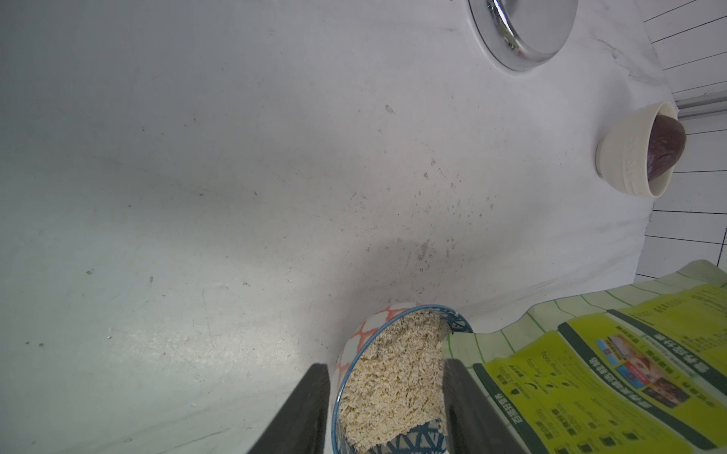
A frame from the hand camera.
Q1. Relative to where the hand is now, is the bowl located at (622, 148) left or right?
A1. right

Q2. What's the approach-axis offset to the bowl located at (622, 148) from the fingertips?
A2. 26.6 centimeters

Q3. How much should the hand move up or down, in its own frame, to line up with the bowl located at (622, 148)?
A3. up: 2.7 centimeters

